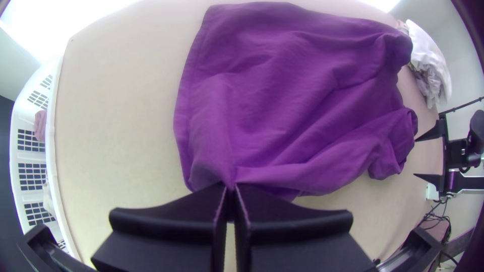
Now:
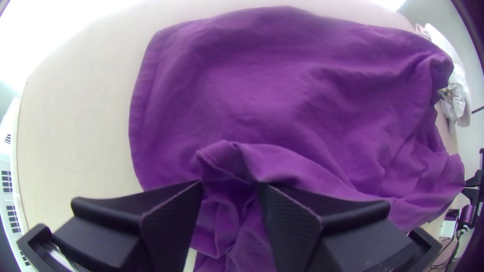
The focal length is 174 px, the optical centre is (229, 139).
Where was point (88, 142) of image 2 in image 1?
[158, 65]
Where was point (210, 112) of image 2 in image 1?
[246, 48]
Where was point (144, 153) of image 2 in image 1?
[207, 66]
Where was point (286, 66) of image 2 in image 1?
[284, 33]
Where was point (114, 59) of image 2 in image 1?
[177, 22]
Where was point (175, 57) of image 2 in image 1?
[226, 23]
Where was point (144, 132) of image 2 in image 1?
[207, 56]
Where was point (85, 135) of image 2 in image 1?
[156, 62]
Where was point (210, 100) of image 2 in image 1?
[246, 44]
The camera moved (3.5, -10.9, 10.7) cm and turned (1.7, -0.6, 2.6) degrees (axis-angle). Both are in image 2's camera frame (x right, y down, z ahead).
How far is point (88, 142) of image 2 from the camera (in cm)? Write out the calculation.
Match in image 1: (158, 65)
Lens distortion: too large to triangulate
Depth ≈ 14.2 cm
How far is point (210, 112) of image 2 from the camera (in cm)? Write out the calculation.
Match in image 1: (246, 48)
Lens distortion: too large to triangulate
Depth ≈ 13.0 cm
